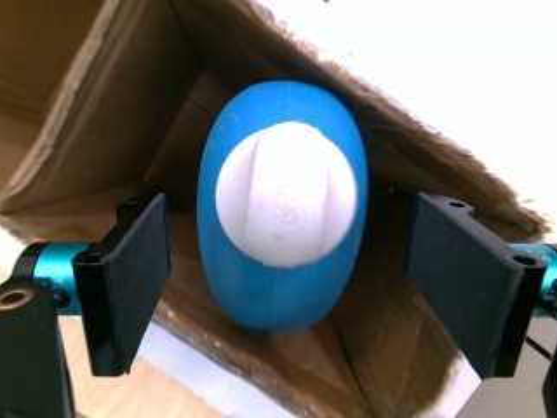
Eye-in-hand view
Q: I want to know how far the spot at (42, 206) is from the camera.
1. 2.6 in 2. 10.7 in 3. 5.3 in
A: 3
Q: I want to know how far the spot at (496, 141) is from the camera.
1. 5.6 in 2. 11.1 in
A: 2
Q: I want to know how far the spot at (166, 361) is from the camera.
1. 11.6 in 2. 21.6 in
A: 1
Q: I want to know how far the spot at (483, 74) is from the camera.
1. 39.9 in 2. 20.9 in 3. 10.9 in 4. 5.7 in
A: 3
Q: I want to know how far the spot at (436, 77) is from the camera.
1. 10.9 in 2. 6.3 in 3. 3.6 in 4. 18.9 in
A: 1
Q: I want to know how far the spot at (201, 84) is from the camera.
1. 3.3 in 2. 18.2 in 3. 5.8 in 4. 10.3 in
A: 4
